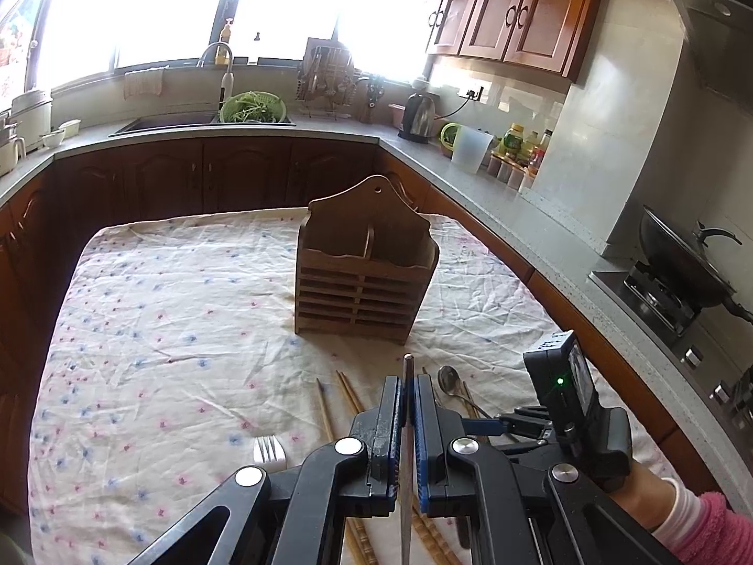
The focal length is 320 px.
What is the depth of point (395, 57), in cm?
160.9
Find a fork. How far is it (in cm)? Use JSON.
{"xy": [269, 454], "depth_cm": 24.8}
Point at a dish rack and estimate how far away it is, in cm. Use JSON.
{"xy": [368, 255], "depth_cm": 32.5}
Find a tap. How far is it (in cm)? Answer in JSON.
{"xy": [228, 75], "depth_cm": 108.1}
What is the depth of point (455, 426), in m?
0.093
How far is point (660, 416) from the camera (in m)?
0.406
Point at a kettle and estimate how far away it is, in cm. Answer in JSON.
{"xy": [420, 111], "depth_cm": 128.5}
